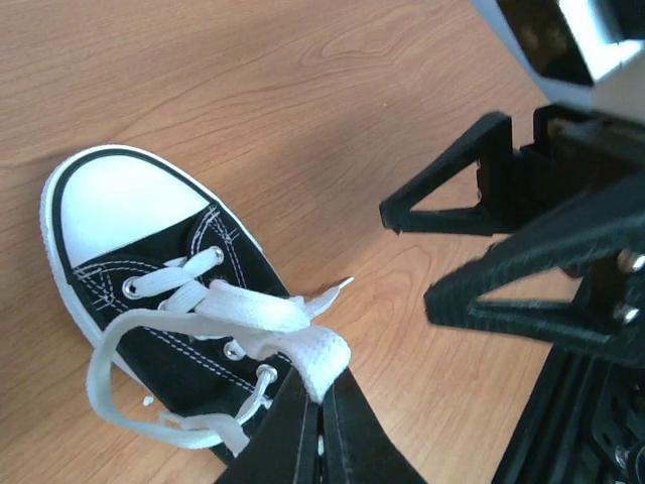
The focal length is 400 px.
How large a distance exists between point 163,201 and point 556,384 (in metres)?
0.33

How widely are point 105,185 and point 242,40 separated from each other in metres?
0.18

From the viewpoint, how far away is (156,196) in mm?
186

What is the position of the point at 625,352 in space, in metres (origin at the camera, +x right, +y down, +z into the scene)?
(0.107, 0.038, 0.136)

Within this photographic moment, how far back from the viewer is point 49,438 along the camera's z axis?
6.53 inches

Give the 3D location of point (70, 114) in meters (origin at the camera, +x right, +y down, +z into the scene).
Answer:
(-0.140, -0.073, 0.220)

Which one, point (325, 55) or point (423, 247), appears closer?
point (423, 247)

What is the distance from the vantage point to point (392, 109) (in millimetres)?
351

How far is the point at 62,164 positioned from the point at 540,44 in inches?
8.01

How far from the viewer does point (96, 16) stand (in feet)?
0.82

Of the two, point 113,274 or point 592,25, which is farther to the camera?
point 113,274

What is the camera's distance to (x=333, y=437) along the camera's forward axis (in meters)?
0.06

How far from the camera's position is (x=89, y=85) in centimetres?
23.1

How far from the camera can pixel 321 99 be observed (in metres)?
0.31

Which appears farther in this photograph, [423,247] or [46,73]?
[423,247]

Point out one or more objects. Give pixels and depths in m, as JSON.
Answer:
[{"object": "shoe", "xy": [151, 292], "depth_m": 0.164}]

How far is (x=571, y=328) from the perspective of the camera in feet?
0.45

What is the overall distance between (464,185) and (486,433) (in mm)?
205
